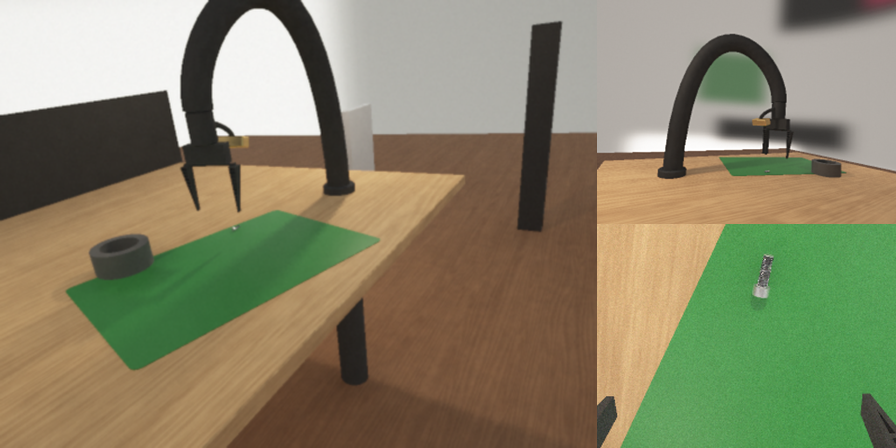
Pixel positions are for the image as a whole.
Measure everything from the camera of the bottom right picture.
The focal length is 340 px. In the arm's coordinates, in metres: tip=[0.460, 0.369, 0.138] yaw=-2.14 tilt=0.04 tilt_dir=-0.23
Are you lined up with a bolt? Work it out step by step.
Bolt: at (764, 278)
Going straight down, the gripper lands at: (746, 341)
Gap right in the picture: about 0.011 m
Gap up in the picture: about 0.039 m
Picture right, in the arm's axes = (cos(yaw), sin(yaw)) = (cos(-2.14), sin(-2.14)) = (-0.539, -0.842)
Picture up, in the arm's axes = (-sin(yaw), cos(yaw)) = (0.842, -0.539)
Move = gap right * picture right + gap up * picture up = 0.011 * (-0.539, -0.842) + 0.039 * (0.842, -0.539) = (0.027, -0.030) m
New position = tip + move = (0.460, 0.369) + (0.027, -0.030) = (0.487, 0.339) m
Length of the move = sqrt(0.027^2 + (-0.030)^2) = 0.040 m
Lined up (within 0.02 m)? 0.040 >= 0.02, so no
